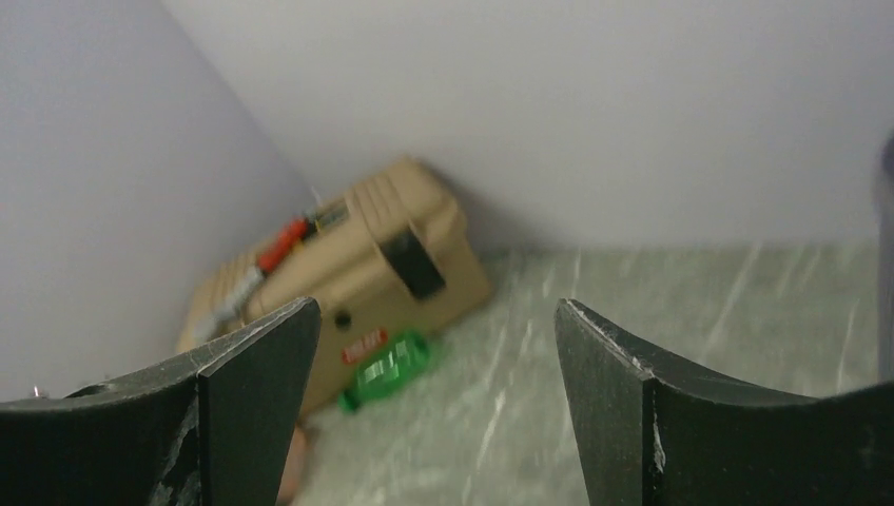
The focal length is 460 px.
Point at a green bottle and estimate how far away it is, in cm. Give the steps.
Position in the image: (392, 368)
Opposite edges: (343, 407), (425, 341)
Span in the image = sqrt((425 - 343)**2 + (407 - 341)**2) = 105 px
True span ~ 15.9 cm
Depth = focal length * true span / span in the image = 460 * 15.9 / 105 = 69.7 cm
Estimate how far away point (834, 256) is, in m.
0.533
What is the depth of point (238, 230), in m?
0.859
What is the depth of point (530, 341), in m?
0.643
